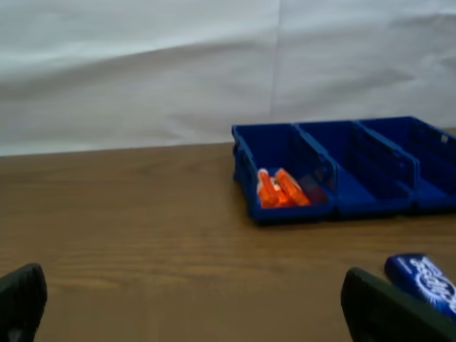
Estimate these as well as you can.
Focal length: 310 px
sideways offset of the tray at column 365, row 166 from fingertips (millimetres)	right by 241
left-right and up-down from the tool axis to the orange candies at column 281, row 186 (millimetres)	right by 111, down by 135
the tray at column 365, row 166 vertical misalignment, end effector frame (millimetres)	down by 122
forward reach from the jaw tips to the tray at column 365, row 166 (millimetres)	355
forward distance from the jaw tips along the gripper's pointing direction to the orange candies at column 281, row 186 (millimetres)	310
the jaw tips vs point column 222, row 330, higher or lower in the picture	higher
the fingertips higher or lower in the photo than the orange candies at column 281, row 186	lower
